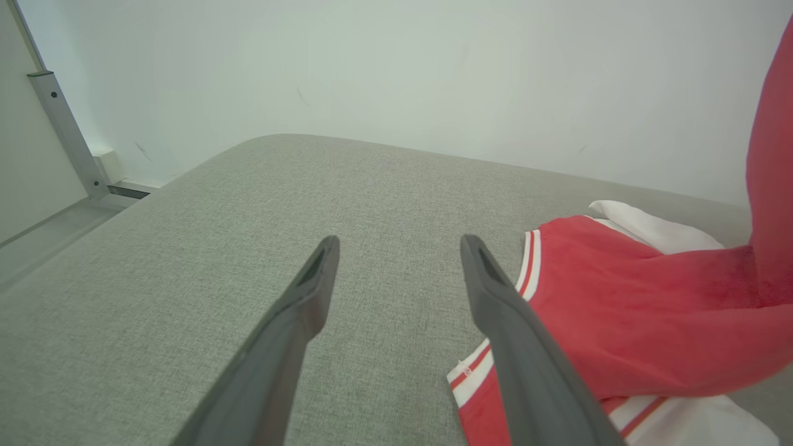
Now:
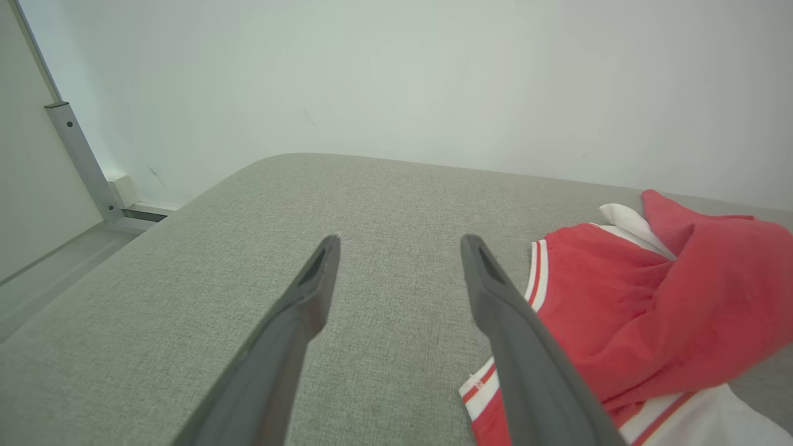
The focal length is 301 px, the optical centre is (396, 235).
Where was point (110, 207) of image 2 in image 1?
[95, 182]
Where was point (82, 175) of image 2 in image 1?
[66, 148]
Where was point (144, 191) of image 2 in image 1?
[130, 167]
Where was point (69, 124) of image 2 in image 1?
[53, 94]
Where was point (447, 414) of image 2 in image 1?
[433, 400]
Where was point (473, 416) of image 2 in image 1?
[460, 403]
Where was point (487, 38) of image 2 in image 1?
[489, 23]
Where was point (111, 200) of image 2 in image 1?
[97, 176]
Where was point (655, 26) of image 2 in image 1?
[659, 21]
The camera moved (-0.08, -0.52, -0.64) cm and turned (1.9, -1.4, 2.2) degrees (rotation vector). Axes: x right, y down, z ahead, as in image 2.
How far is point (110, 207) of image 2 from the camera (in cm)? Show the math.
Same point in image 1: (95, 182)
Lens distortion: too large to triangulate
Depth by eye: about 74.2 cm
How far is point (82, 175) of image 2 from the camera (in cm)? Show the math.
Same point in image 1: (66, 148)
Lens distortion: too large to triangulate
Depth by eye: about 67.3 cm
